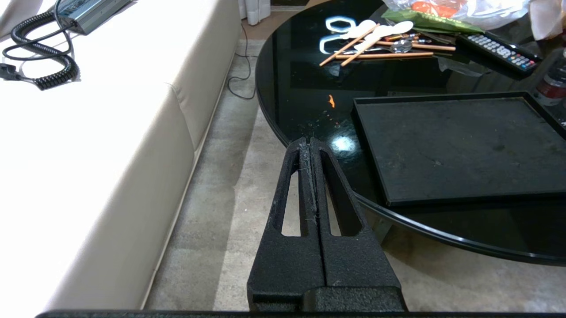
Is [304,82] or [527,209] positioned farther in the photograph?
[304,82]

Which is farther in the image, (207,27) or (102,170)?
(207,27)

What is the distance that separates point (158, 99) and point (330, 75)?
414 mm

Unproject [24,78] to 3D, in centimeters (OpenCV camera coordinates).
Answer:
(-67.5, -22.4, 73.2)

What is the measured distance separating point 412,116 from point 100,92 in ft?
2.373

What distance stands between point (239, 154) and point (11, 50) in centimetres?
74.9

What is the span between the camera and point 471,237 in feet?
1.303

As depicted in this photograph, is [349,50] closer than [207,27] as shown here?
Yes

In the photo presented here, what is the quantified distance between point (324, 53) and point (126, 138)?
51.6 cm

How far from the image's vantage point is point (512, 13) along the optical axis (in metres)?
0.744

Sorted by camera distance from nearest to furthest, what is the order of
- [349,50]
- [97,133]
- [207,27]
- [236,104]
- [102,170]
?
[102,170] → [97,133] → [349,50] → [207,27] → [236,104]

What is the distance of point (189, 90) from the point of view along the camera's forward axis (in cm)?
81.8

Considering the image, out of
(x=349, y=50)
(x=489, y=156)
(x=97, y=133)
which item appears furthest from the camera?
(x=349, y=50)

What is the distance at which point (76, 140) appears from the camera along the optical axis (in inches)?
23.08

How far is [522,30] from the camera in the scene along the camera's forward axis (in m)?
0.788

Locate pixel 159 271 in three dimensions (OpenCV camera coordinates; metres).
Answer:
(-0.363, 0.315, 0.835)

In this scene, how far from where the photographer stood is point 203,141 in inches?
39.32

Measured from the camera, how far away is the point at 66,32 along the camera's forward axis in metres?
0.852

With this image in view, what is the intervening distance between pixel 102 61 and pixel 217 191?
1.719 feet

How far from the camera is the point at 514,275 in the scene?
0.788m

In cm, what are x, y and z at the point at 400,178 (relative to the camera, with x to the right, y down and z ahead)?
(18.9, 2.3, 46.3)

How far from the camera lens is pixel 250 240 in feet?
2.934

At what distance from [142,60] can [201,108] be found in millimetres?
225
